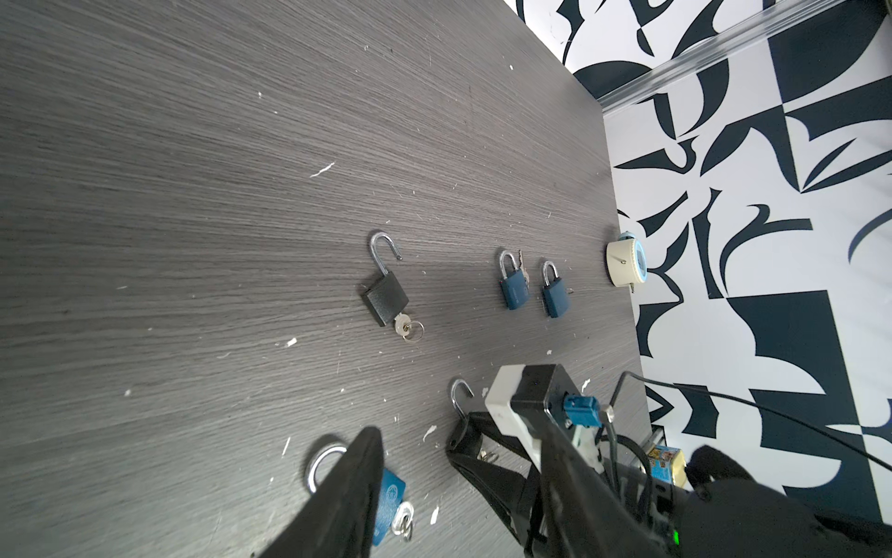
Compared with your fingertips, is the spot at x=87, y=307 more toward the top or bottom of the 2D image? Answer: top
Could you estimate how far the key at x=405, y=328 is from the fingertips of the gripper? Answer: 169 millimeters
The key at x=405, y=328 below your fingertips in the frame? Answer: no
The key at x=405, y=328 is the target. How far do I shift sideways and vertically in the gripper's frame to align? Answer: left by 40 millimeters and down by 70 millimeters
